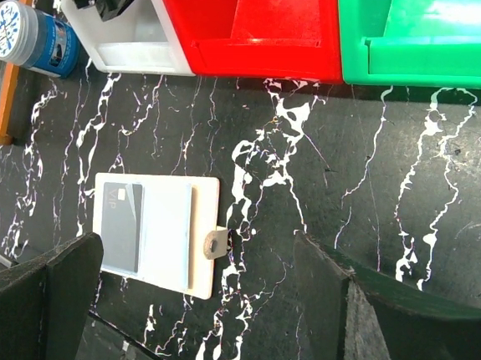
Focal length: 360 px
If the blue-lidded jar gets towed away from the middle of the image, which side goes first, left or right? left
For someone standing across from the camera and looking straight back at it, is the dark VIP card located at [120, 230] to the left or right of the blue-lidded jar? left
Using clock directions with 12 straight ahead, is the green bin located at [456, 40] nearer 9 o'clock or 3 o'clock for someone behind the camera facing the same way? 3 o'clock
